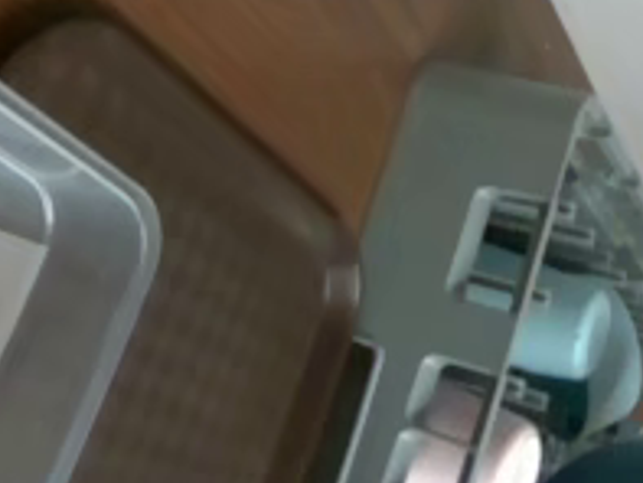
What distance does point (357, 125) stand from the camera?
57.3 centimetres

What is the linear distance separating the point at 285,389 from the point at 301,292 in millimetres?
52

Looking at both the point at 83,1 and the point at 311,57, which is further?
the point at 311,57

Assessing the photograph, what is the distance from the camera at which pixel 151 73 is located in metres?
0.413

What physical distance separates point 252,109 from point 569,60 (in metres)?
0.435

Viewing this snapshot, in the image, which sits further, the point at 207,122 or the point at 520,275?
the point at 520,275

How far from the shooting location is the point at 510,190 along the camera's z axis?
0.575 meters

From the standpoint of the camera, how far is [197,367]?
0.491m

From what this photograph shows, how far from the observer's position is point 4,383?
29.0 cm

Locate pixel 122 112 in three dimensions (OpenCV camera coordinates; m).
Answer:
(-0.077, -0.050, 0.406)

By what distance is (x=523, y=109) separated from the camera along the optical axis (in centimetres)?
58.8

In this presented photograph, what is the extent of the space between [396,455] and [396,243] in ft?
0.367

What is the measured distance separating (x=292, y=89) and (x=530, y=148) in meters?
0.147

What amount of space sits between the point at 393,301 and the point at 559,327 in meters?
0.121

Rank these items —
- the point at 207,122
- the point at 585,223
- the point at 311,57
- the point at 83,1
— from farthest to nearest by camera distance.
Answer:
1. the point at 585,223
2. the point at 311,57
3. the point at 207,122
4. the point at 83,1

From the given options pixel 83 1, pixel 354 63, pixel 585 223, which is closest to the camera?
pixel 83 1

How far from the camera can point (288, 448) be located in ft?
1.870

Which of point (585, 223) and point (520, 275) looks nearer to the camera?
point (520, 275)

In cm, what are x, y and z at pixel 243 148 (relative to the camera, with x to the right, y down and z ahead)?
(-3.5, -4.2, 47.8)

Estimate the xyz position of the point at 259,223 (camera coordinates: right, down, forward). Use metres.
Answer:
(-0.030, -0.009, 0.508)

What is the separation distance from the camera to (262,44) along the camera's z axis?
0.480m

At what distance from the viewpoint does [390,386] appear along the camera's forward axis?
569mm

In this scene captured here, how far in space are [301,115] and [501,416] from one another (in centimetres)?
19.3
